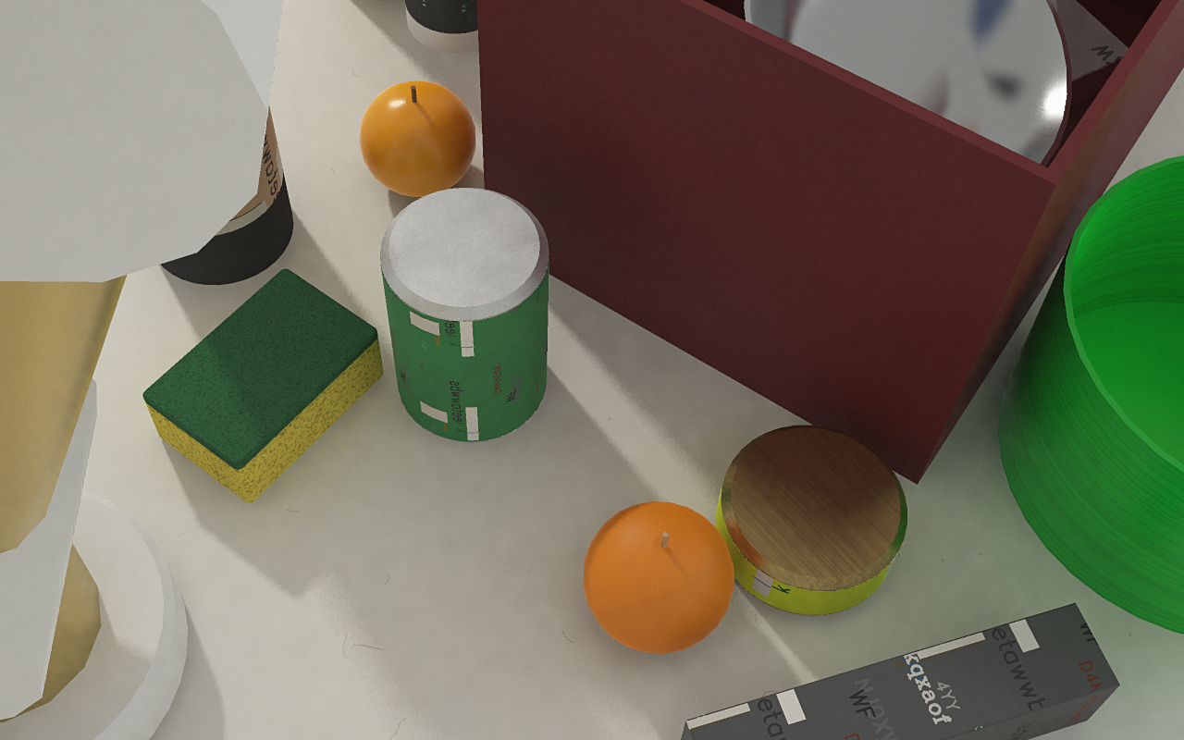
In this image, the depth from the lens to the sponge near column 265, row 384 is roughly 67 centimeters.
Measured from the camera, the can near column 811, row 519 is 64 centimeters away.
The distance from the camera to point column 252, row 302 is 69 centimeters.
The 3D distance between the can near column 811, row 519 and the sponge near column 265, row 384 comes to 26 centimeters.
